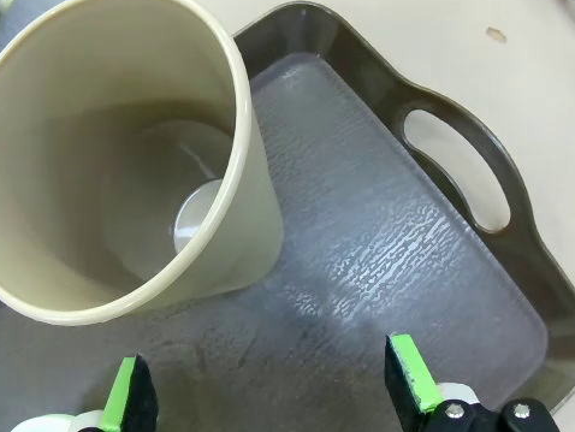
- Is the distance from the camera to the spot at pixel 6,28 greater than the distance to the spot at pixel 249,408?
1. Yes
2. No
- 1. Yes
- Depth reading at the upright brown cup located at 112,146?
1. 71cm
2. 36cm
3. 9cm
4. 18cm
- 4. 18cm
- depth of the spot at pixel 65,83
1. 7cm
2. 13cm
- 2. 13cm
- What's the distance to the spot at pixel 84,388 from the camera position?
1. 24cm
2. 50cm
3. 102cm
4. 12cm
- 1. 24cm
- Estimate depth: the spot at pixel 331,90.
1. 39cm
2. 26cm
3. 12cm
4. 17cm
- 2. 26cm
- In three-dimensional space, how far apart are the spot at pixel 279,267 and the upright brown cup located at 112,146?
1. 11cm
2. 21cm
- 1. 11cm
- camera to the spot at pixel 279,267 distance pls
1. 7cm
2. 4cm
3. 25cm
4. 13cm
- 3. 25cm
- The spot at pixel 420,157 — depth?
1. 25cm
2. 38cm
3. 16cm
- 1. 25cm
